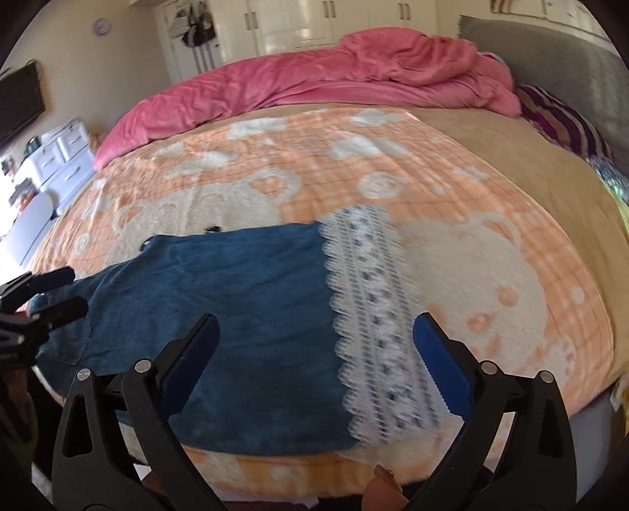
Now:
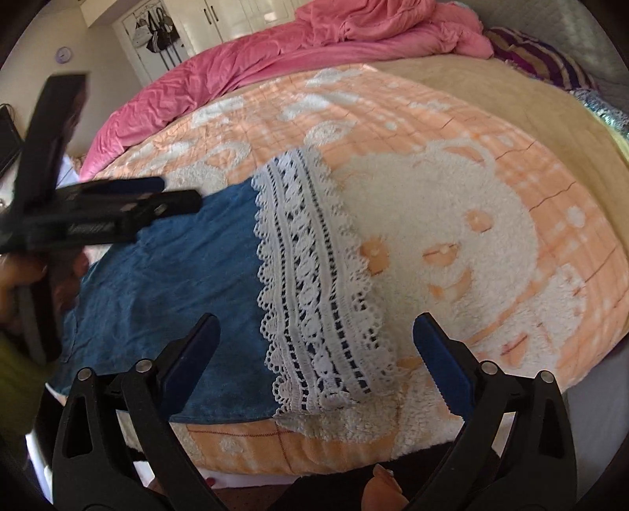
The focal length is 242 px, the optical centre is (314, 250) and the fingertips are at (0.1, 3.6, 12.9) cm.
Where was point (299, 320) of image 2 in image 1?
[380, 373]
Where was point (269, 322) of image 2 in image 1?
[352, 372]
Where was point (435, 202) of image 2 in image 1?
[475, 275]
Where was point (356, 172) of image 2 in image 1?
[414, 237]
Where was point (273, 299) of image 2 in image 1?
[355, 352]
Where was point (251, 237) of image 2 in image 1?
[323, 287]
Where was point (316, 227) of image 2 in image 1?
[392, 291]
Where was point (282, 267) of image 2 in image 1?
[361, 324]
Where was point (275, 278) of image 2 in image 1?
[355, 333]
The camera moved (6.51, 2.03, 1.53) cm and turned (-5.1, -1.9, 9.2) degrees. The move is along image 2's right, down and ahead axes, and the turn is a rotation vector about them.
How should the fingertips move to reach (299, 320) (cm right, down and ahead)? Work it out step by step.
In image 1: (380, 373)
Lens distortion: too large to triangulate
Depth ≈ 12.4 cm
Right of the camera = (x − centre x) × depth ÷ focal length = (299 − 314) × 12.4 ÷ 242 = -0.8 cm
Down from the camera = (y − centre y) × depth ÷ focal length = (320 − 250) × 12.4 ÷ 242 = 3.6 cm
From the fingertips = (right, down, depth) − fingertips = (-0.8, 3.6, 12.4) − (0.1, 3.6, 12.9) = (-0.9, 0.0, -0.5) cm
If I closed now, would that point be between the fingertips? yes
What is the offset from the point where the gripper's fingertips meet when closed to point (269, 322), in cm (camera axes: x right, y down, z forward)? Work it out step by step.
In image 1: (352, 372)
Lens distortion: large, but it mostly cancels out here
Corrected for the turn = (352, 372) rotated by (5.1, 1.9, -9.2) degrees = (375, 339)
Parallax in x = 375 − 269 = 106 px
Pixels from centre = 375 − 314 = 61 px
Depth = (focal length × move right − pixels from centre × move ahead) ÷ parallax = (242 × 6.51 − 61 × 1.53) ÷ 106 = (1575.42 − 93.33) ÷ 106 = 1482.09 ÷ 106 = 14.0 cm
Right of the camera = (x − centre x) × depth ÷ focal length = (269 − 314) × 14.0 ÷ 242 = -2.6 cm
Down from the camera = (y − centre y) × depth ÷ focal length = (322 − 250) × 14.0 ÷ 242 = 4.2 cm
From the fingertips = (right, down, depth) − fingertips = (-2.6, 4.2, 14.0) − (0.1, 3.6, 12.9) = (-2.7, 0.6, 1.1) cm
If I closed now, would that point be between the fingertips? maybe
